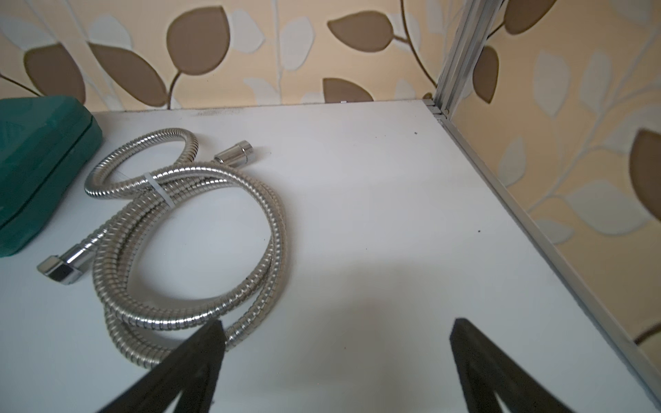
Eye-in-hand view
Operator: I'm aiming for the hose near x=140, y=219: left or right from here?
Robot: left
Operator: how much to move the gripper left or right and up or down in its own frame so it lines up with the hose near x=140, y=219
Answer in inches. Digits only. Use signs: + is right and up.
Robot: -7.1, -0.8
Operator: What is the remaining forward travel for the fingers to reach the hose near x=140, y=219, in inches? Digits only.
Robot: 4.9
